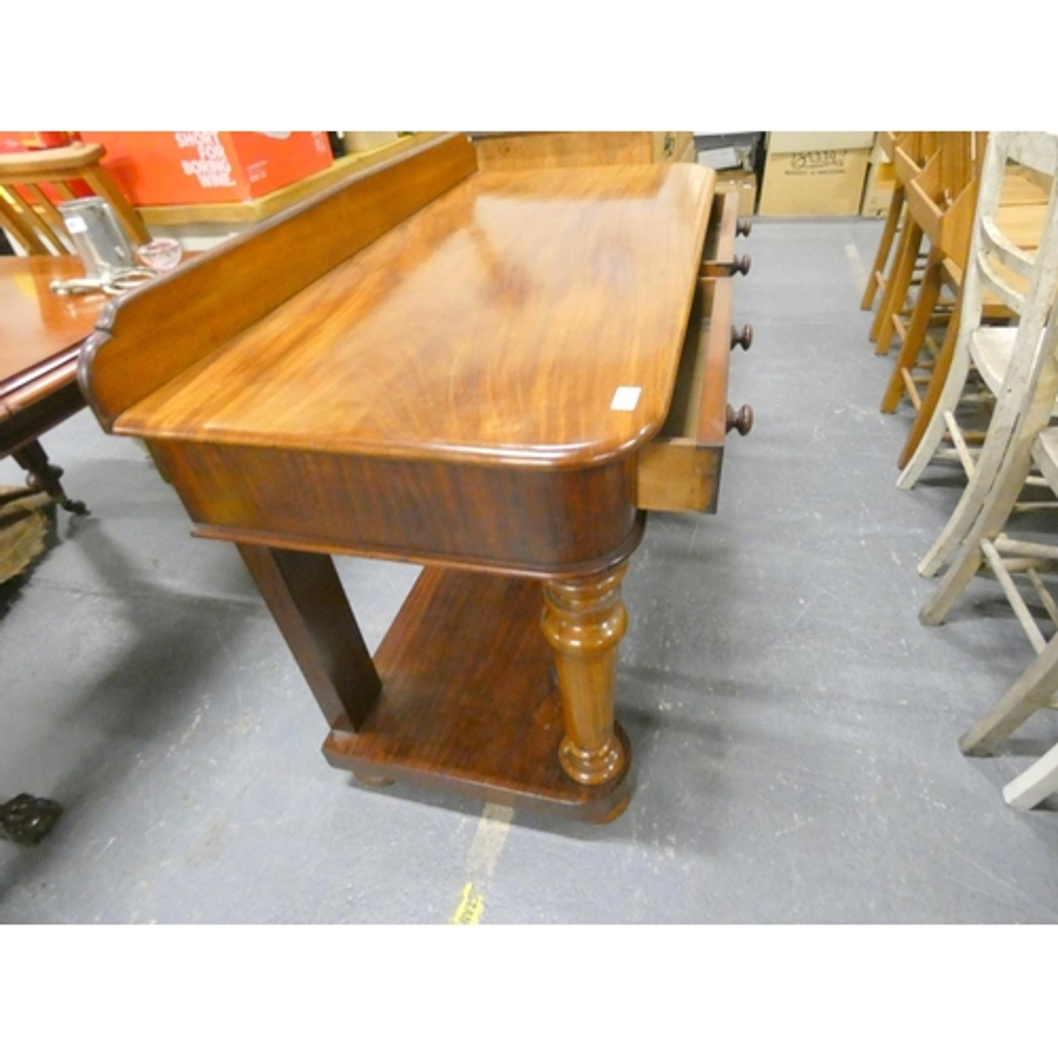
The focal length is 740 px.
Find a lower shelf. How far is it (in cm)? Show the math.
Position in the image: (472, 701)
Endpoints: (400, 612), (591, 822)
Size in pixels = sqrt((591 - 400)**2 + (822 - 612)**2) = 284 px
True size ~ 40.3 cm
Depth = focal length * true size / size in pixels = 740 * 40.3 / 284 = 105.0 cm
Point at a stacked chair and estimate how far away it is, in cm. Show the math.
Position in the image: (938, 284)
Endpoints: (908, 487), (959, 132)
Size in pixels = sqrt((959 - 908)**2 + (487 - 132)**2) = 359 px
True size ~ 74.2 cm
Depth = focal length * true size / size in pixels = 740 * 74.2 / 359 = 152.9 cm
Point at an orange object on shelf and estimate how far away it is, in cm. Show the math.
Position in the image: (208, 163)
Endpoints: (104, 166), (333, 159)
Size in pixels = sqrt((333 - 104)**2 + (166 - 159)**2) = 229 px
True size ~ 46.0 cm
Depth = focal length * true size / size in pixels = 740 * 46.0 / 229 = 148.6 cm
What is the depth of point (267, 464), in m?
0.65
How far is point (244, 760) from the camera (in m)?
1.15
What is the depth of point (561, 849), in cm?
100.1
